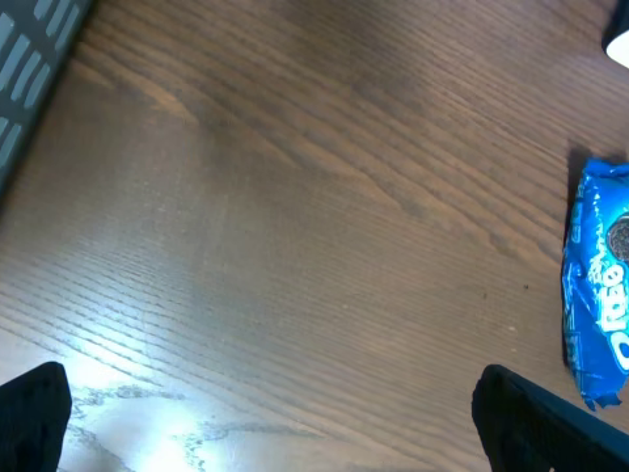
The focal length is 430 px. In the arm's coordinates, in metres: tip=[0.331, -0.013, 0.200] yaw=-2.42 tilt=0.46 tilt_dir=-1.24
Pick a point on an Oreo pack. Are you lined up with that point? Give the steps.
Oreo pack: at (606, 302)
Going straight down, the gripper lands at: (210, 275)
Offset right in the picture ≈ 0.312 m
Offset up in the picture ≈ -0.021 m
Picture right, in the arm's axes = (cos(yaw), sin(yaw)) = (cos(-2.42), sin(-2.42)) = (-0.751, -0.661)
Picture up, in the arm's axes = (-sin(yaw), cos(yaw)) = (0.661, -0.751)
Move = offset right × picture right + offset up × picture up = 0.312 × (-0.751, -0.661) + (-0.021) × (0.661, -0.751) = (-0.248, -0.190) m
Goal = tip + move = (0.331, -0.013) + (-0.248, -0.190) = (0.083, -0.203) m
Length of the move = √((-0.248)² + (-0.190)²) = 0.312 m
Lined up (within 0.02 m)? 0.312 ≥ 0.02, so no
